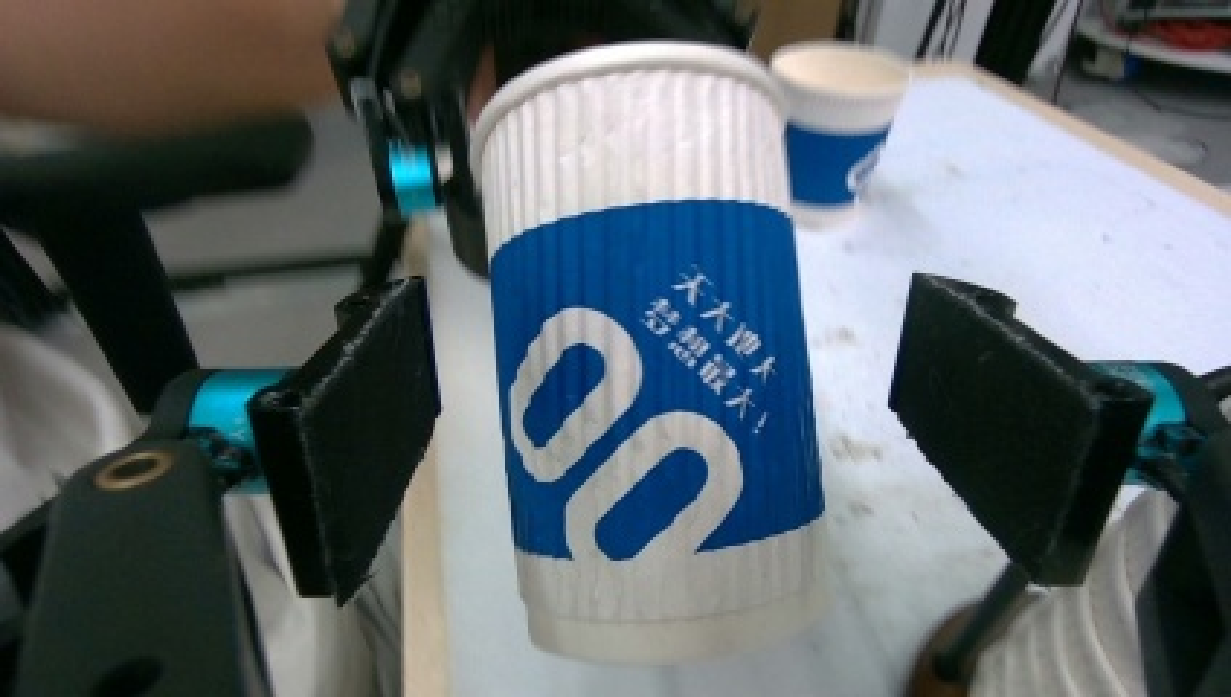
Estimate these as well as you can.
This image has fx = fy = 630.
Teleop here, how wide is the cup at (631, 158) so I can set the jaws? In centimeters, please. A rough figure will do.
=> Best guess: 5 centimeters.
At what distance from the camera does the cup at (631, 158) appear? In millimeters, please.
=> 102 millimeters, roughly.
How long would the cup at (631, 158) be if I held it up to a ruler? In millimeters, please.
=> around 99 millimeters
